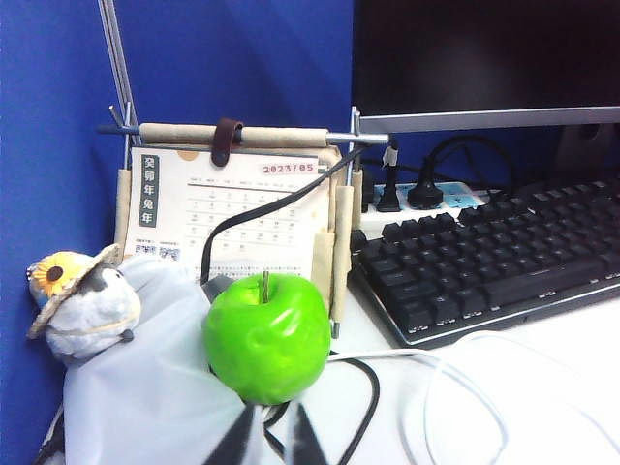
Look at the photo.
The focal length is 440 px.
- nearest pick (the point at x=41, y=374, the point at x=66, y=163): the point at x=41, y=374
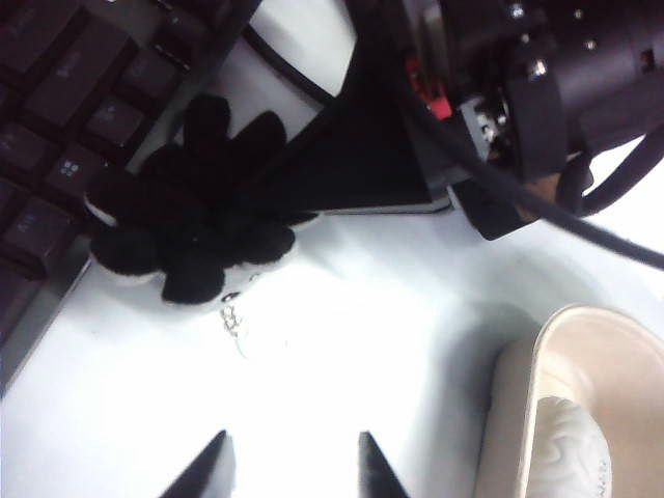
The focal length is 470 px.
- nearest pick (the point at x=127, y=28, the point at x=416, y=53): the point at x=416, y=53
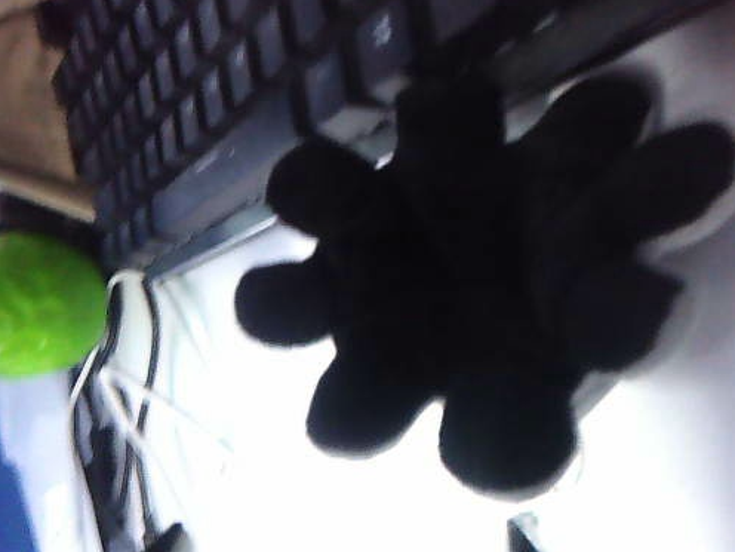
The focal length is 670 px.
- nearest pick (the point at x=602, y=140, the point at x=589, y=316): the point at x=589, y=316
